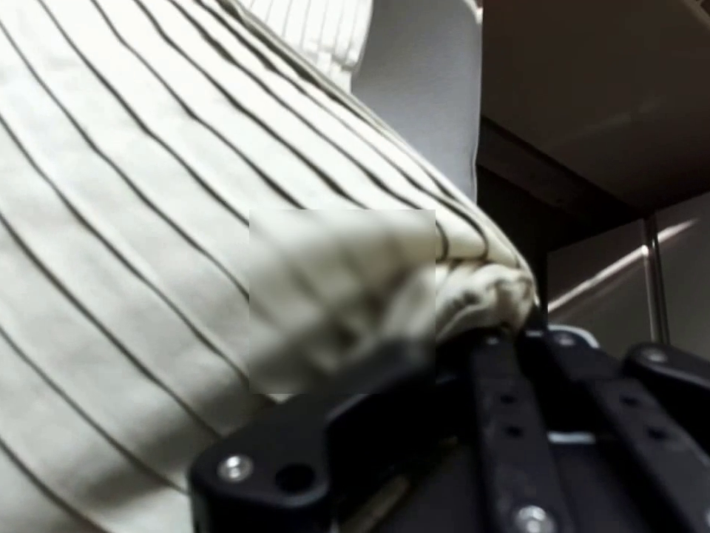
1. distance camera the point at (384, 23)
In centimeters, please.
Approximately 61.6 centimeters.
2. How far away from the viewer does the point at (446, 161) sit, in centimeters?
Approximately 59.9 centimeters.
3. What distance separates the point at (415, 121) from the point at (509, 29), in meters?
Approximately 0.441 meters.
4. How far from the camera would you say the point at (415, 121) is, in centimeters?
Approximately 59.4 centimeters.
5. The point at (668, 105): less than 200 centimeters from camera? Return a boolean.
True
